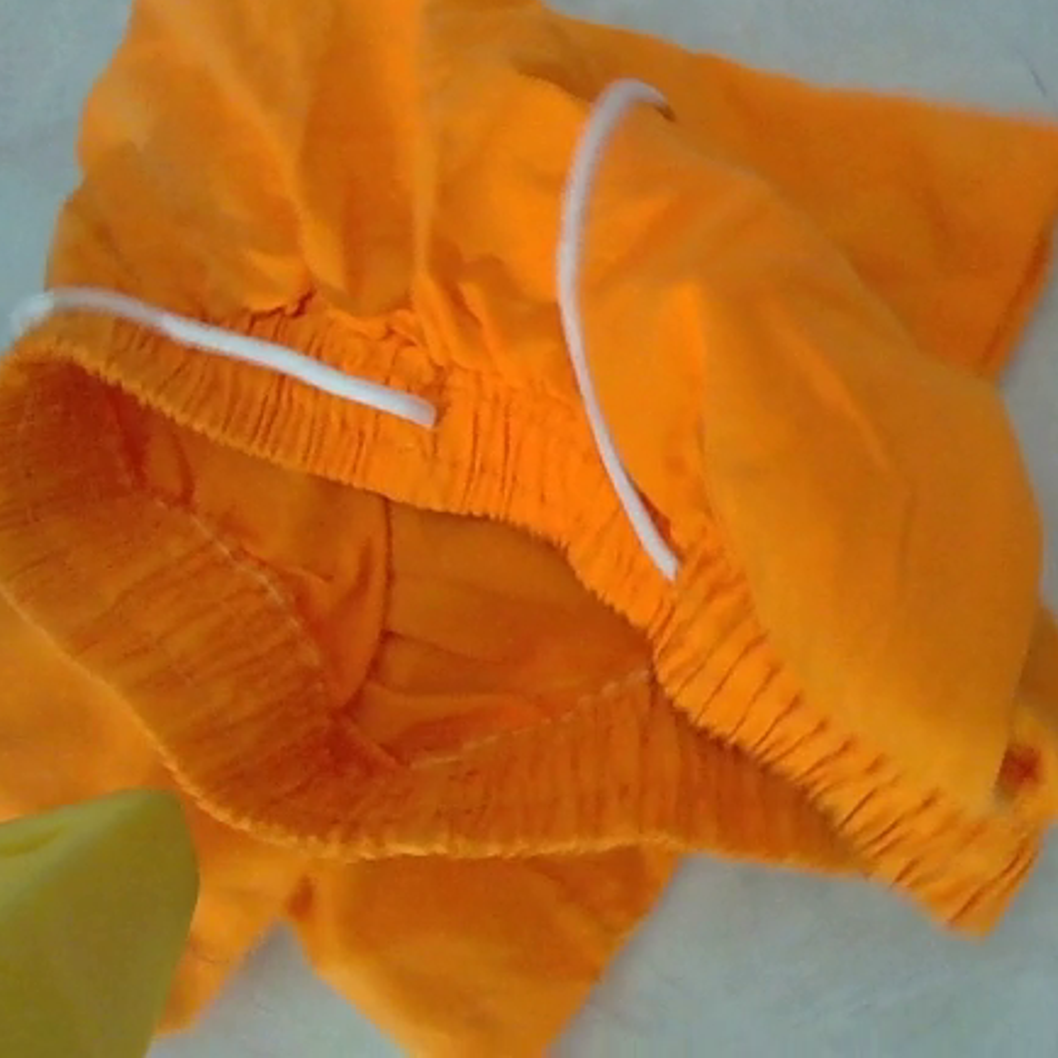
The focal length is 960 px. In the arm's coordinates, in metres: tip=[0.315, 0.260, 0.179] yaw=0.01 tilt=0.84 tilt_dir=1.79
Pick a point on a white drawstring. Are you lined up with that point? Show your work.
White drawstring: at (627, 93)
Where the gripper would land, going straight down: (794, 836)
Error right in the picture ≈ -0.025 m
Error up in the picture ≈ 0.169 m
Picture right, in the arm's axes = (cos(yaw), sin(yaw)) = (cos(0.01), sin(0.01)) = (1.000, 0.010)
Picture up, in the arm's axes = (-sin(yaw), cos(yaw)) = (-0.010, 1.000)
Move = error right × picture right + error up × picture up = -0.025 × (1.000, 0.010) + 0.169 × (-0.010, 1.000) = (-0.027, 0.169) m
Goal = tip + move = (0.315, 0.260) + (-0.027, 0.169) = (0.288, 0.429) m
Length of the move = √((-0.027)² + 0.169²) = 0.171 m
Lined up (within 0.02 m)? 0.171 ≥ 0.02, so no
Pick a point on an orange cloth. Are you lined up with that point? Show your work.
Orange cloth: at (449, 727)
Where the gripper would land, going straight down: (794, 836)
Error right in the picture ≈ -0.091 m
Error up in the picture ≈ 0.028 m
Picture right, in the arm's axes = (cos(yaw), sin(yaw)) = (cos(0.01), sin(0.01)) = (1.000, 0.010)
Picture up, in the arm's axes = (-sin(yaw), cos(yaw)) = (-0.010, 1.000)
Move = error right × picture right + error up × picture up = -0.091 × (1.000, 0.010) + 0.028 × (-0.010, 1.000) = (-0.091, 0.027) m
Goal = tip + move = (0.315, 0.260) + (-0.091, 0.027) = (0.224, 0.287) m
Length of the move = √((-0.091)² + 0.027²) = 0.095 m
Lined up (within 0.02 m)? 0.095 ≥ 0.02, so no
